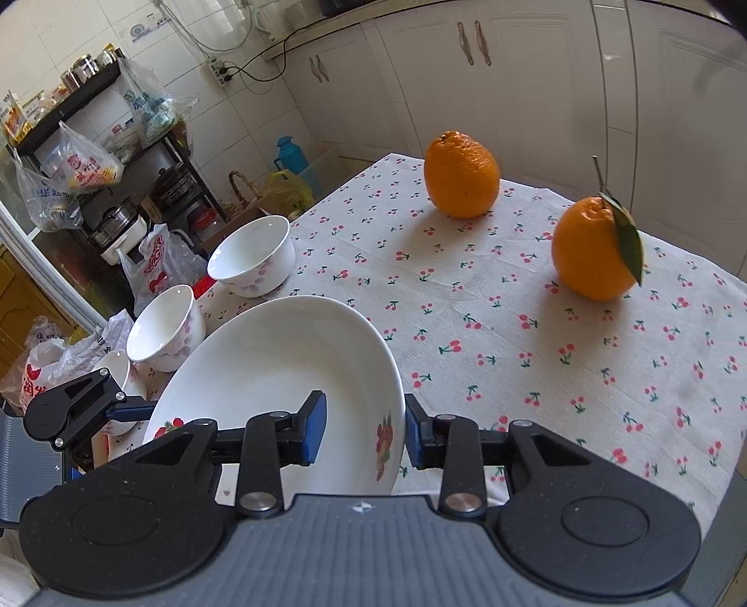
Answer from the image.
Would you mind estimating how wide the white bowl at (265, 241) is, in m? About 0.088 metres.
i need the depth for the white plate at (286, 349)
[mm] It's roughly 199 millimetres from the lens.
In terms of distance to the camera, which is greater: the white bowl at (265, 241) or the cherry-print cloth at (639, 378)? The white bowl is farther.
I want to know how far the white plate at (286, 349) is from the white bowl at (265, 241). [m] Looks like 0.262 metres.
